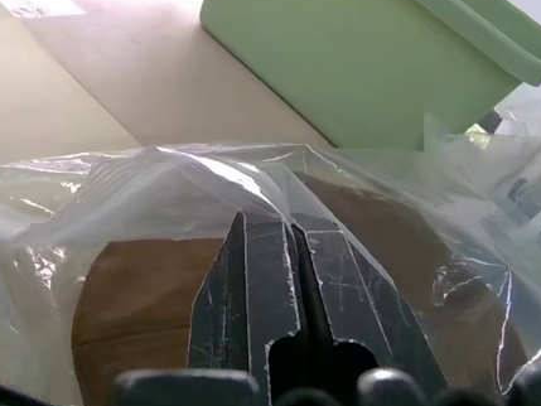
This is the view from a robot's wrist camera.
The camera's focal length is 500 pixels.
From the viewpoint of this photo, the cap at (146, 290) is 6.2 inches away.
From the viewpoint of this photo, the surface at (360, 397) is 2.4 inches away.
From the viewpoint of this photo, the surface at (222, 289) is 2.9 inches away.
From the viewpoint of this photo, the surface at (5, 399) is 4.9 inches away.
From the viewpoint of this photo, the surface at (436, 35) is 12.2 inches away.
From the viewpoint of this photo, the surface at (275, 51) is 14.8 inches away.
